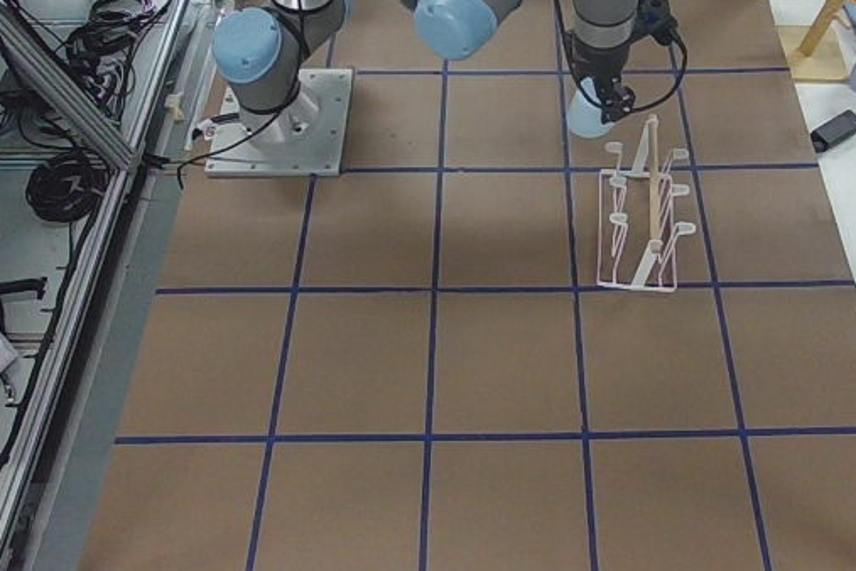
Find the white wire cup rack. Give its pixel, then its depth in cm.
(637, 228), 111.6 cm
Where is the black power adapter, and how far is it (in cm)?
(850, 122), 130.1 cm
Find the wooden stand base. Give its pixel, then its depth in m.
(818, 49), 1.396 m
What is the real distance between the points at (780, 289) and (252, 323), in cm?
88.9
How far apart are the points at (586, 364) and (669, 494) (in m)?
0.218
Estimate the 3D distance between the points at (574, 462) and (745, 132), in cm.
70.2
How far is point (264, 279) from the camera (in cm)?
107.3
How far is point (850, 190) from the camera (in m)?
1.242
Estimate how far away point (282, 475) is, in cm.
92.3
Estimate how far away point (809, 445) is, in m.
0.934
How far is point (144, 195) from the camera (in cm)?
207.7
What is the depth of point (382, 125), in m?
1.237
